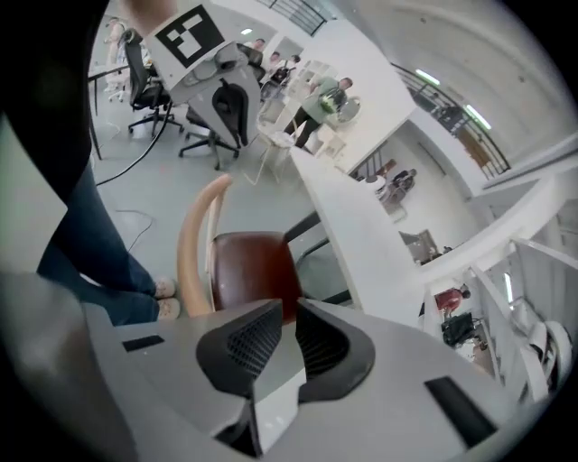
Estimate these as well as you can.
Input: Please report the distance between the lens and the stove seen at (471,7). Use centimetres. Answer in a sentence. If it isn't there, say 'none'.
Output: none
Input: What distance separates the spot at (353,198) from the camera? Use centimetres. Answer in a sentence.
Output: I'd estimate 48.9 centimetres.
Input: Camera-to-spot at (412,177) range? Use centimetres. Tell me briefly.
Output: Maybe 253.9 centimetres.
